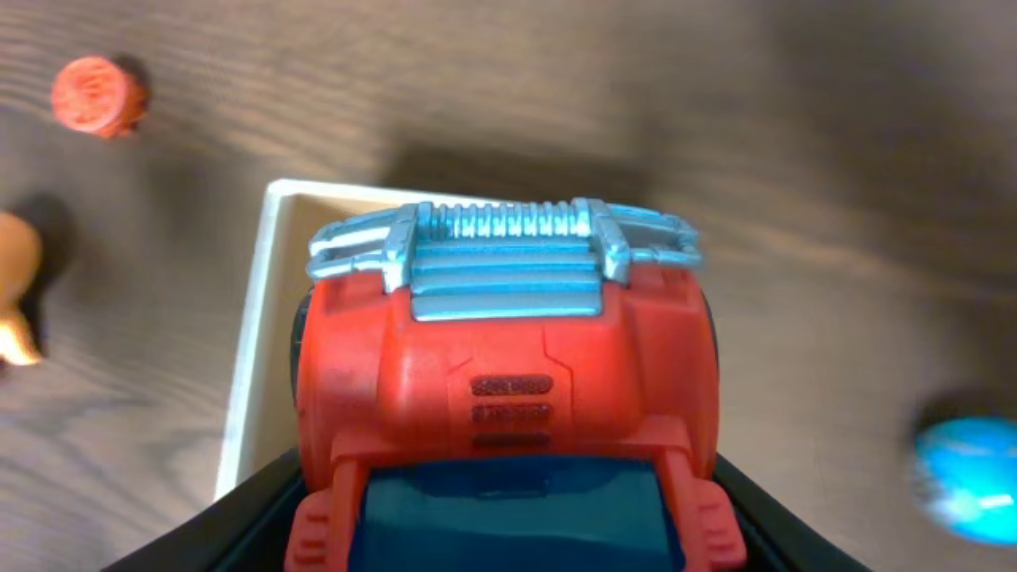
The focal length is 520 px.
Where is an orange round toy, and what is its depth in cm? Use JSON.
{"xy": [97, 92], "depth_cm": 35.4}
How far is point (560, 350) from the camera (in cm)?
6.9
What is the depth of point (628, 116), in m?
0.33
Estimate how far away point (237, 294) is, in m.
0.36
